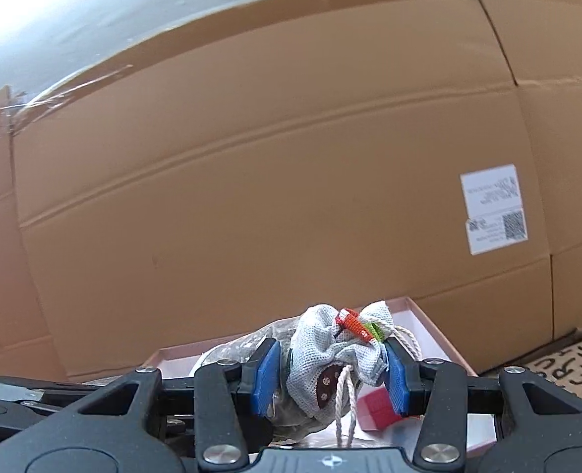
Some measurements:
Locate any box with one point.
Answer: (436, 333)
